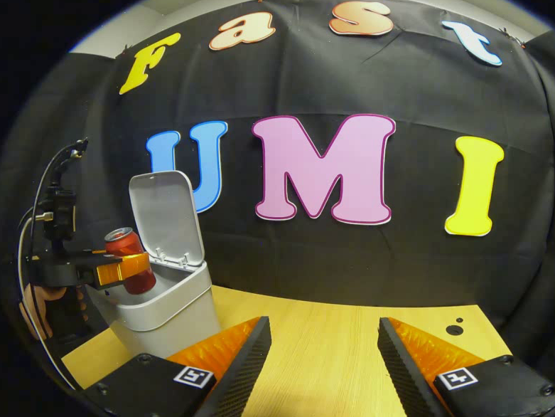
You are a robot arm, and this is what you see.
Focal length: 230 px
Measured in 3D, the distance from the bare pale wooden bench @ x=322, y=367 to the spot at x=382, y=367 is 15 cm.
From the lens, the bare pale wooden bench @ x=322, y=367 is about 39 cm away.
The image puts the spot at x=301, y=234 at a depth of 60 cm.
